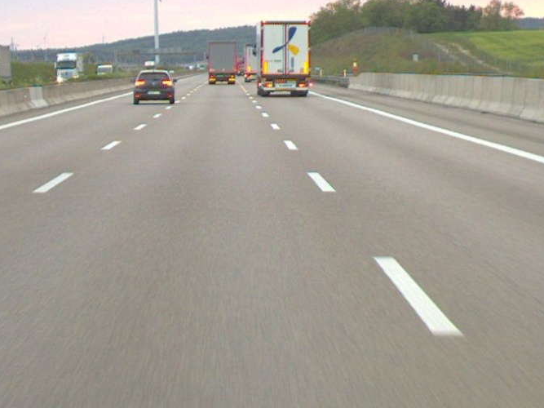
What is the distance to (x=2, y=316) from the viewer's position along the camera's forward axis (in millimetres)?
18618

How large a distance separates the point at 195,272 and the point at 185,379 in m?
7.92

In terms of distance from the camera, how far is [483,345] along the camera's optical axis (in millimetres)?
16642

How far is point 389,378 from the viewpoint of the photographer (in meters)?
14.8

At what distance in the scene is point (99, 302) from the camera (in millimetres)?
19536

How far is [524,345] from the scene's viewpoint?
16636mm

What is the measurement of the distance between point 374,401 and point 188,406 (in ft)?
3.02

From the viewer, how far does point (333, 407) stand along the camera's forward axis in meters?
13.7

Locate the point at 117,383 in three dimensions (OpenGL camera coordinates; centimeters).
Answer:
(-80, -93, -1460)

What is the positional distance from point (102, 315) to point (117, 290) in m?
1.85

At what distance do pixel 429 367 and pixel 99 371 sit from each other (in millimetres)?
1804

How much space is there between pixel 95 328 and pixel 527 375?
3.79m

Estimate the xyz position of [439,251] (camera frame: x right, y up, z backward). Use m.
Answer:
(1.51, -0.43, -25.22)

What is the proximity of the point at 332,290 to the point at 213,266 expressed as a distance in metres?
3.13

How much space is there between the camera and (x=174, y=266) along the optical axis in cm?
2363

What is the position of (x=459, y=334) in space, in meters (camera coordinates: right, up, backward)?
(1.16, -0.80, -17.34)

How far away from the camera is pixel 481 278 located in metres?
22.0

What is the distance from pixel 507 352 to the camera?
53.3ft
